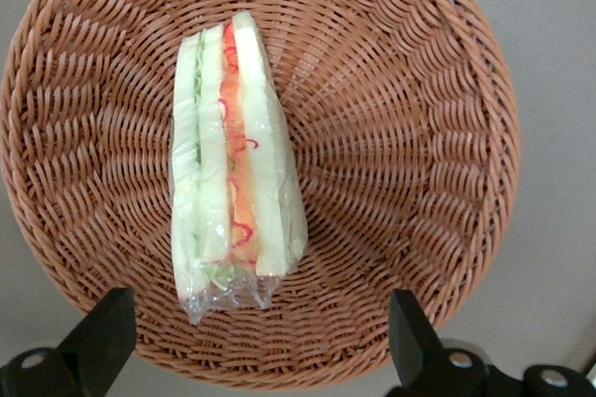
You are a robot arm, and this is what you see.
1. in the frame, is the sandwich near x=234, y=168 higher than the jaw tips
Yes
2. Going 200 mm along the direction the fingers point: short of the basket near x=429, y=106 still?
No
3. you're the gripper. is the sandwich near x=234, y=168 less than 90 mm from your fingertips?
Yes
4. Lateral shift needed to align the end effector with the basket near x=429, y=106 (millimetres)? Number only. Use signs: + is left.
-95
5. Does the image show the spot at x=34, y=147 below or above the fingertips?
Above
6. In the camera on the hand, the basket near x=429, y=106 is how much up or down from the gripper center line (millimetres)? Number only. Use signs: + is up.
+66
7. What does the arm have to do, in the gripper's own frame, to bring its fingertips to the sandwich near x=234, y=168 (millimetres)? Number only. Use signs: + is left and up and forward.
(+16, +42, +38)
